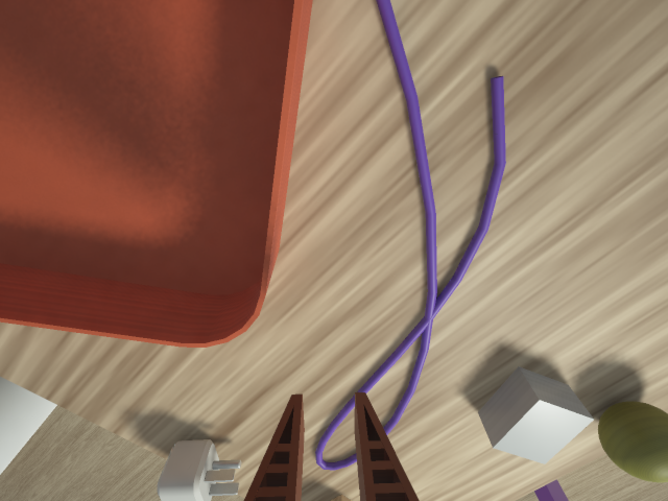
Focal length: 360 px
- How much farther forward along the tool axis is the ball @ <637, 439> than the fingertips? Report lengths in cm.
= 3.5
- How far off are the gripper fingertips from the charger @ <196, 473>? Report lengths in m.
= 0.132
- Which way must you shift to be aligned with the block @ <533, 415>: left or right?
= right
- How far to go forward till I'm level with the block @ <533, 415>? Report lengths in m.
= 0.041
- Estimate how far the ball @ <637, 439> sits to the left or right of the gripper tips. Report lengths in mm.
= 160 to the right
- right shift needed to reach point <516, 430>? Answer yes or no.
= Yes
